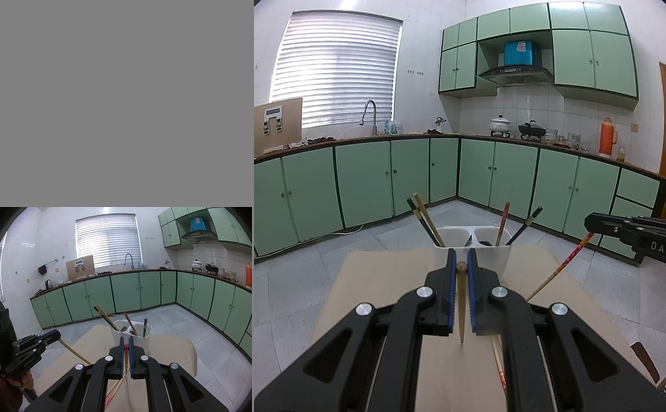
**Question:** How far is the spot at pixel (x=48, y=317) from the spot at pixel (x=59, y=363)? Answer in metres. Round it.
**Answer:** About 1.7 m

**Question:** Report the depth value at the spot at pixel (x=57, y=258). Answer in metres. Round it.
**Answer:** About 1.5 m

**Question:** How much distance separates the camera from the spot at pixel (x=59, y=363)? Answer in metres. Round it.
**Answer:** About 0.3 m

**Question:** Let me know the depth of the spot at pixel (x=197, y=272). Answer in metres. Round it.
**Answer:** About 1.2 m

